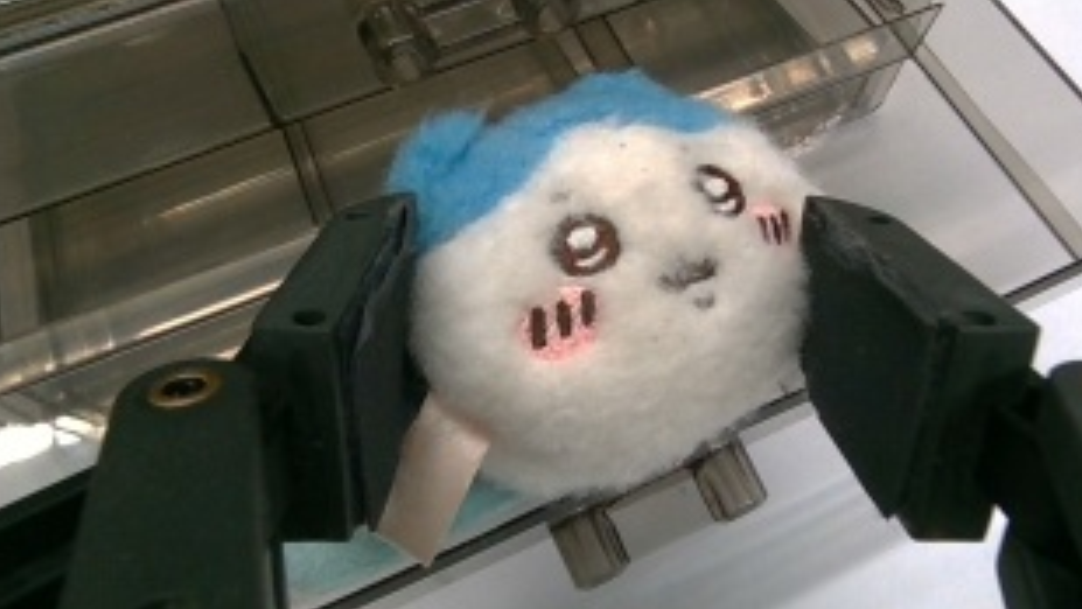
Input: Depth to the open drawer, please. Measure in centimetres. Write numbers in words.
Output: Sixteen centimetres
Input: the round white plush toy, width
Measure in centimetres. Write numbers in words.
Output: Four centimetres
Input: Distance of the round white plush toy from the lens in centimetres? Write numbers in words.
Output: Eight centimetres
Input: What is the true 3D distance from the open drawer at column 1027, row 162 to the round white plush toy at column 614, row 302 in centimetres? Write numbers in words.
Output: Thirteen centimetres
